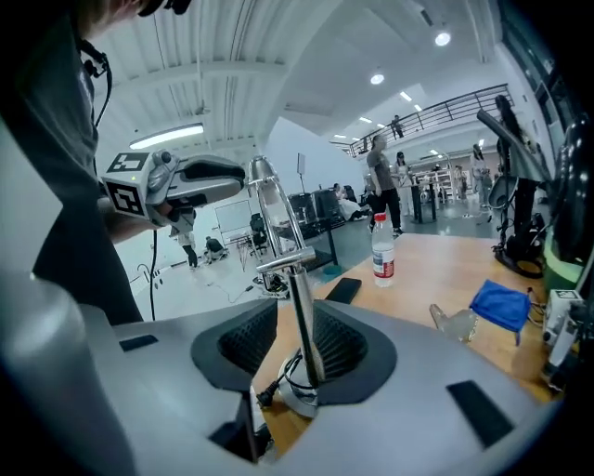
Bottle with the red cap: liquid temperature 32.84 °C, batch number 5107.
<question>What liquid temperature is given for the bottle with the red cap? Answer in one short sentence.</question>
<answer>The liquid temperature given for the bottle is 32.84 °C.</answer>
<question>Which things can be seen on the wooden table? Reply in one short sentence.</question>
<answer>The table holds a silver metal stand, a bottle with a red cap, a flat black object and a blue cloth item, among other things.</answer>
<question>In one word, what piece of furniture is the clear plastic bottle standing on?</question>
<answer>Table</answer>
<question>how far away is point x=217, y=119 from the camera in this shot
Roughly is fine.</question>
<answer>Seen from the camera, point x=217, y=119 lies at a depth of 184 cm.</answer>
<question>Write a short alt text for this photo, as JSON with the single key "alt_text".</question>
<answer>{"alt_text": "Fisheye view from a gripper facing a silver metal stand on a wooden table, with people in a large white hall behind"}</answer>
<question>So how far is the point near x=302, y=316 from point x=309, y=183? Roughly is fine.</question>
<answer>Between the point near x=302, y=316 and point x=309, y=183, the distance is 361 cm.</answer>
